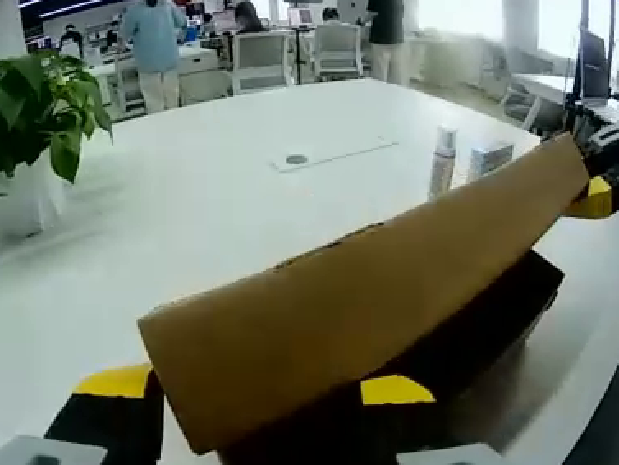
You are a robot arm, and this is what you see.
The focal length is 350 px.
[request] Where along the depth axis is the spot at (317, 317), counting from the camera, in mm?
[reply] 95
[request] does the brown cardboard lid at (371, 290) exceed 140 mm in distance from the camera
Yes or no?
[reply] no
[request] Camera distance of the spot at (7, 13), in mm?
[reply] 2753
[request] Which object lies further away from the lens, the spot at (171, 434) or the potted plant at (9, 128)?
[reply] potted plant at (9, 128)
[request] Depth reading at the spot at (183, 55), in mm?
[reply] 2579
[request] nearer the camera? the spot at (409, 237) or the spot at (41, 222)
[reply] spot at (409, 237)
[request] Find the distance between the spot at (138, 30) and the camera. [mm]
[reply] 2083
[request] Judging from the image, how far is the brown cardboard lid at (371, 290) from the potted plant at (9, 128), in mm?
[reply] 431
